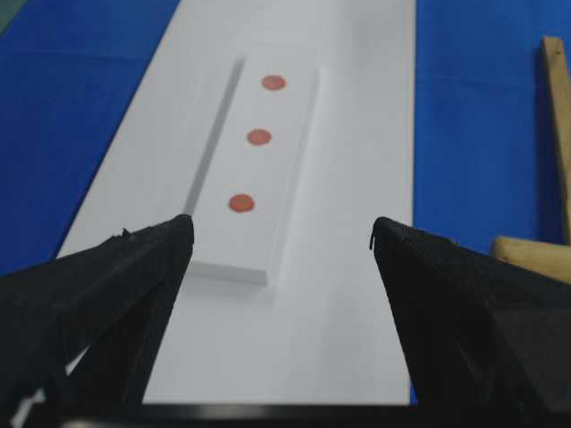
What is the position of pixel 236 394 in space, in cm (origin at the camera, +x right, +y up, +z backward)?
(-2.6, -9.6, -30.6)

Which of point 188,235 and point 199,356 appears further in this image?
point 199,356

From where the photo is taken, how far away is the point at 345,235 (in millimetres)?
374

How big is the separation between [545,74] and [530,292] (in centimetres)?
44.7

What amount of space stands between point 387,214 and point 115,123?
222 millimetres

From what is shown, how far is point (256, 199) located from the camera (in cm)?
37.0

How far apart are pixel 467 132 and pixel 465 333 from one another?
0.368m

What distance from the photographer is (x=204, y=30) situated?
524 mm

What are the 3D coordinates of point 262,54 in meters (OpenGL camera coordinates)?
(-0.019, 0.130, -0.467)

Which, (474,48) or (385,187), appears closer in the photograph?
(385,187)

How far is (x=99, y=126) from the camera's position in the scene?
44.5 centimetres

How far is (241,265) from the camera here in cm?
33.6

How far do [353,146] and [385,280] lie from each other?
28.2 cm

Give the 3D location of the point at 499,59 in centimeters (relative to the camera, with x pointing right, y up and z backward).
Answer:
(18.6, 13.4, -50.1)

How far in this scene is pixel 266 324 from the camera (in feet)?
1.090

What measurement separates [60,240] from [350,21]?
32.6 centimetres

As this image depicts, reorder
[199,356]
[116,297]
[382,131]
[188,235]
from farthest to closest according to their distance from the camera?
1. [382,131]
2. [199,356]
3. [188,235]
4. [116,297]

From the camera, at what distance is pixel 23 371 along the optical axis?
0.294 feet

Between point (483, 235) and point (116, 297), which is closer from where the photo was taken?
point (116, 297)

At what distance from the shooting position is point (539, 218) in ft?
1.274

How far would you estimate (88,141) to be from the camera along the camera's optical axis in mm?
435

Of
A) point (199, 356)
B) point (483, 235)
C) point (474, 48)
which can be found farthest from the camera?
point (474, 48)

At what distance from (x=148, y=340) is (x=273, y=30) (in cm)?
43.7
